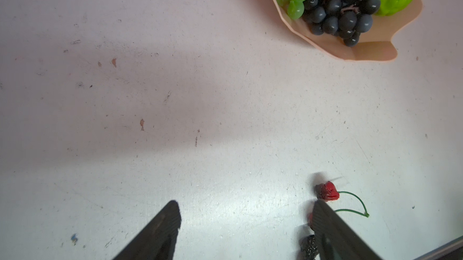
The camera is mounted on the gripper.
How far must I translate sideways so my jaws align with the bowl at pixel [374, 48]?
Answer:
168 mm right.
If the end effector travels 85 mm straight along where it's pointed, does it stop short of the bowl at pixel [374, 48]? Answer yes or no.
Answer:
Yes.
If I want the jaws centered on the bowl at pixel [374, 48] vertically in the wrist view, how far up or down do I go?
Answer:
52 mm up.
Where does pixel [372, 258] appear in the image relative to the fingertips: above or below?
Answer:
Below.
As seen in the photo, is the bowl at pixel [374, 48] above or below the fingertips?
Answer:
Above.
